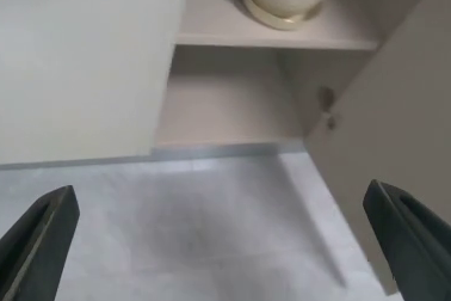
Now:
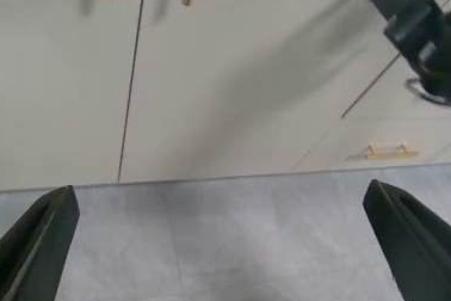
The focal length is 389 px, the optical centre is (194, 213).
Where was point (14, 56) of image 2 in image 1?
[72, 24]
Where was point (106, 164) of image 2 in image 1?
[140, 135]
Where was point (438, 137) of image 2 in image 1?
hidden
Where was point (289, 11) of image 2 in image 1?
out of view
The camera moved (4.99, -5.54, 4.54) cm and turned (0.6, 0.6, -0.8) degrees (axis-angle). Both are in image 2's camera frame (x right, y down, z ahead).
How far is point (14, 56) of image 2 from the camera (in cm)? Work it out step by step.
Same point in image 1: (72, 24)
Lens distortion: small
With the camera's turn undone = (72, 24) rotated by (-0.6, -0.6, 0.8) degrees = (71, 27)
Parallax in x = 71 − 14 = 57 px
Pixels from centre = 71 − 194 = -123 px
Depth = (focal length × move right − pixels from centre × move ahead) ÷ parallax = (389 × 4.99 − (-123) × 4.54) ÷ 57 = (1941.11 − (-558.42)) ÷ 57 = 2499.53 ÷ 57 = 43.9 cm
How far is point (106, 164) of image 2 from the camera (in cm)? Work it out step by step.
Same point in image 1: (140, 135)
Lens distortion: small
With the camera's turn undone = (140, 135) rotated by (-0.6, -0.6, 0.8) degrees = (137, 138)
Parallax in x = 137 − 106 = 31 px
Pixels from centre = 137 − 194 = -57 px
Depth = (focal length × move right − pixels from centre × move ahead) ÷ parallax = (389 × 4.99 − (-57) × 4.54) ÷ 31 = (1941.11 − (-258.78)) ÷ 31 = 2199.89 ÷ 31 = 71.0 cm
